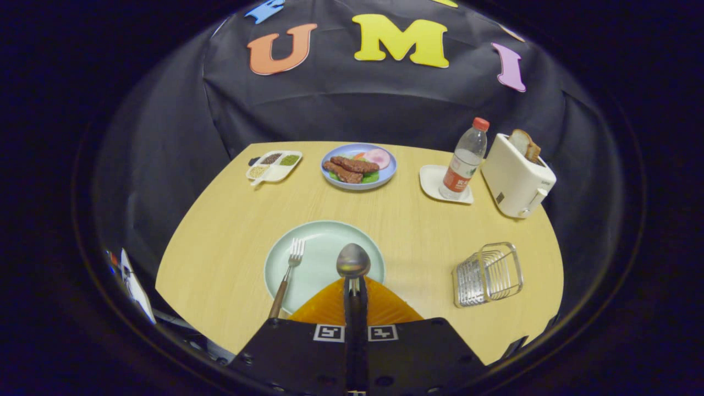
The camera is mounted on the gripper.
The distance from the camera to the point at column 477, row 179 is 45.6 cm.
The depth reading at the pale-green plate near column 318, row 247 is 31.5 cm.
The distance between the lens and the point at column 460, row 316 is 20.6 cm.
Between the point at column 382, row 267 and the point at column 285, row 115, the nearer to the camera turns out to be the point at column 382, row 267.
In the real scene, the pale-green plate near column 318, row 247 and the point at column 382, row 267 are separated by 12.3 cm, point to point.
